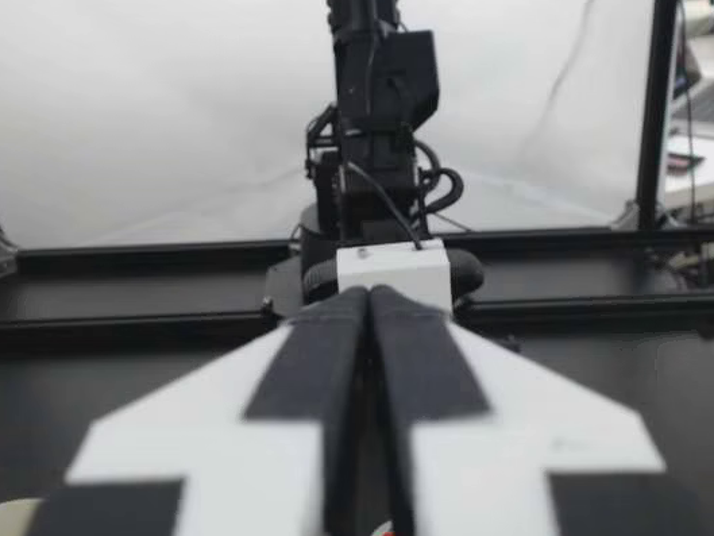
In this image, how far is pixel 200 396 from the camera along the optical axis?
0.248 ft

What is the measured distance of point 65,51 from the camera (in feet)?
2.81

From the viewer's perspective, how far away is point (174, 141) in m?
0.89

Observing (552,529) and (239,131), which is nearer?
(552,529)

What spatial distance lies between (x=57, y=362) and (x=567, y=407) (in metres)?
0.72

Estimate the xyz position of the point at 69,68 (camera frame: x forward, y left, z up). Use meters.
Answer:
(0.864, 0.286, 0.199)

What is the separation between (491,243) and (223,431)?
813 mm

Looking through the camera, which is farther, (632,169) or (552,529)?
(632,169)

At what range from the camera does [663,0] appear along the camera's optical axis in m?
0.81

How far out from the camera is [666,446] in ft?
1.88

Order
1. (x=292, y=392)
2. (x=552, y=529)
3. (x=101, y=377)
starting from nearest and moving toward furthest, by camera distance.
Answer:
(x=552, y=529) → (x=292, y=392) → (x=101, y=377)

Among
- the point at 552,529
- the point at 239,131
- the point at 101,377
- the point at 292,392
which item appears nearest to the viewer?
the point at 552,529

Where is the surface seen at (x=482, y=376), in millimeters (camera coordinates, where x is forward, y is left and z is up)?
(80, -12, -10)

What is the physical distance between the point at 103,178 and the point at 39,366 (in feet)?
0.83

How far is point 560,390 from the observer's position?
0.247ft

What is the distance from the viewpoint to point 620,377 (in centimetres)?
65.3

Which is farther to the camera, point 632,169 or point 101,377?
point 632,169

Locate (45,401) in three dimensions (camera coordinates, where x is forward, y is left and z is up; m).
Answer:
(0.677, 0.243, -0.104)

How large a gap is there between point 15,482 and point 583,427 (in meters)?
0.59

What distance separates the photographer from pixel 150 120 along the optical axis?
885 millimetres

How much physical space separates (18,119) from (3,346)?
0.26 metres

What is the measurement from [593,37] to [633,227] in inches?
7.80

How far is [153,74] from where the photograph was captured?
86.7cm
